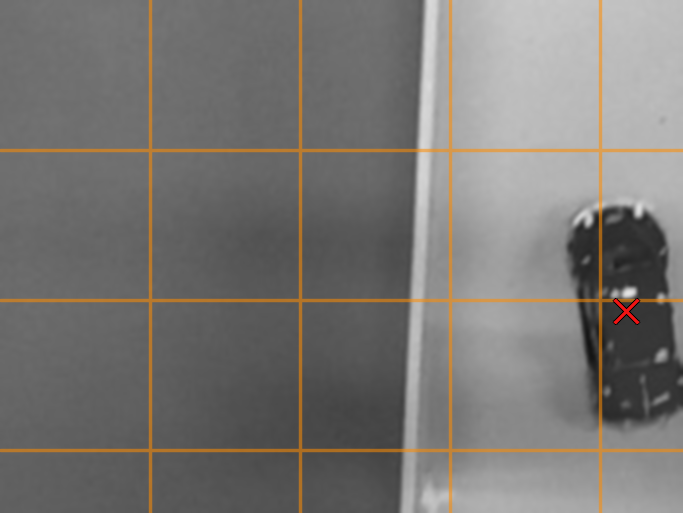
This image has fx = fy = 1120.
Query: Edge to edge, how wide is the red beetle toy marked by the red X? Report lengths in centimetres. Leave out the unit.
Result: 4
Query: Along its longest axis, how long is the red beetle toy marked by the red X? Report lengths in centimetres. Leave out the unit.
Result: 11
